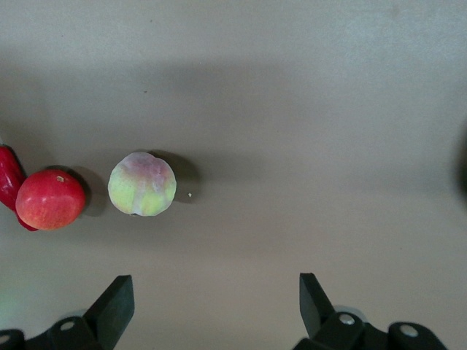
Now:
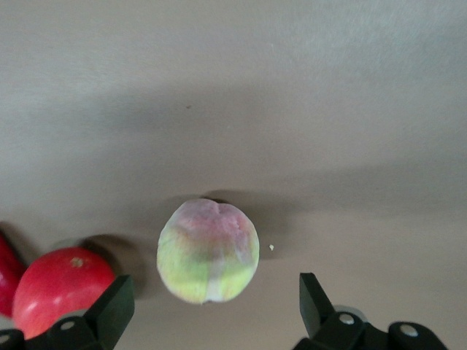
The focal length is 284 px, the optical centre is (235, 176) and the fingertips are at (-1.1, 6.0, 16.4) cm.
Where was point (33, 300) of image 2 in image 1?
[29, 196]
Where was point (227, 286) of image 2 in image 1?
[145, 206]
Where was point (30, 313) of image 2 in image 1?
[26, 203]
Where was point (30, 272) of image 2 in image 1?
[28, 180]
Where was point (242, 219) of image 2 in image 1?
[165, 169]
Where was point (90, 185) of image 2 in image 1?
[76, 131]
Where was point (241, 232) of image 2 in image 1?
[160, 175]
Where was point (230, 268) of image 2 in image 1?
[148, 195]
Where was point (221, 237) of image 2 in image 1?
[145, 175]
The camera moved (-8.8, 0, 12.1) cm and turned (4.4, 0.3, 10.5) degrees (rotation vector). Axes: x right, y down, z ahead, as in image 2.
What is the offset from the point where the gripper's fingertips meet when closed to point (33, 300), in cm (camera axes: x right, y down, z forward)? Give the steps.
In image 1: (29, 196)
Lens distortion: small
With the camera's turn undone = (29, 196) rotated by (-4.4, -0.3, -10.5) degrees = (33, 256)
Disparity in y = 256 − 300 = -44 px
Pixels from centre = 256 − 176 = 80 px
Depth = (focal length × move down − pixels from centre × move ahead) / disparity = (284 × 0 − 80 × 12.1) / (-44) = (0 − 968) / (-44) = -968 / (-44) = 22.0 cm
Right of the camera ≈ -15.8 cm
Down from the camera ≈ 9.8 cm
Offset = (right, down, depth) − fingertips = (-15.8, 9.8, 22.0) − (-1.1, 6.0, 16.4) = (-14.7, 3.8, 5.6) cm
Between the fingers? no
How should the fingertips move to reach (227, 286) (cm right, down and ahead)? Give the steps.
In image 1: (145, 206)
Lens distortion: small
With the camera's turn undone = (145, 206) rotated by (-4.4, -0.3, -10.5) degrees = (151, 245)
Disparity in x = 151 − 227 = -76 px
Pixels from centre = 151 − 235 = -84 px
Depth = (focal length × move right − pixels from centre × move ahead) / disparity = (284 × (-8.8) − (-84) × 12.1) / (-76) = (-2499.2 − (-1016.4)) / (-76) = -1482.8 / (-76) = 19.5 cm
Right of the camera ≈ -0.6 cm
Down from the camera ≈ 7.7 cm
Offset = (right, down, depth) − fingertips = (-0.6, 7.7, 19.5) − (-1.1, 6.0, 16.4) = (0.5, 1.7, 3.1) cm
Between the fingers? no
